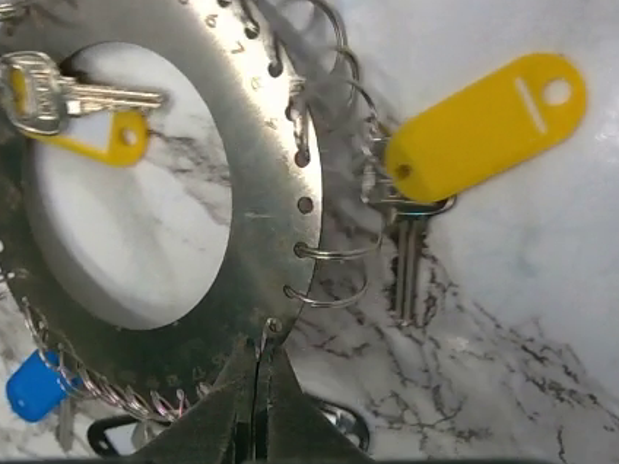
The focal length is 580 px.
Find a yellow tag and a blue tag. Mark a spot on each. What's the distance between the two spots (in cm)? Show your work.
Yellow tag: at (523, 110), depth ~ 13.5 cm
Blue tag: at (37, 388), depth ~ 23.4 cm
Offset in the image plane ~ 17.9 cm
Depth offset = 23.4 - 13.5 = 9.9 cm
Total distance = sqrt(offset in the image plane**2 + depth offset**2) = sqrt(17.9**2 + 9.9**2) = 20.5 cm
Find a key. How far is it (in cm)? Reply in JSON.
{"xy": [50, 99], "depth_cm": 17.8}
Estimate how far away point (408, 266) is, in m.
0.16
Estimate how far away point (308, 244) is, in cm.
15.4
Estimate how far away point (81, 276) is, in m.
0.21
